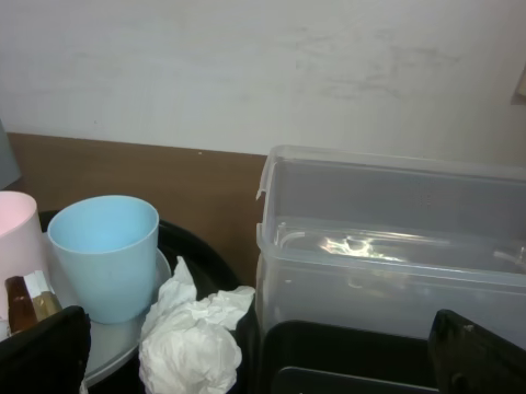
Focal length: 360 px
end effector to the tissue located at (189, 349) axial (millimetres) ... 93
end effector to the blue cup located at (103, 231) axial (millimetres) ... 180
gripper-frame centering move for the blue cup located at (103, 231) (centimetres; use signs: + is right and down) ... [-12.8, 7.6]
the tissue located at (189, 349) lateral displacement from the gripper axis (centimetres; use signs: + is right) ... -4.4
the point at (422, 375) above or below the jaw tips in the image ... below
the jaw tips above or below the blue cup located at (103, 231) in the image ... below
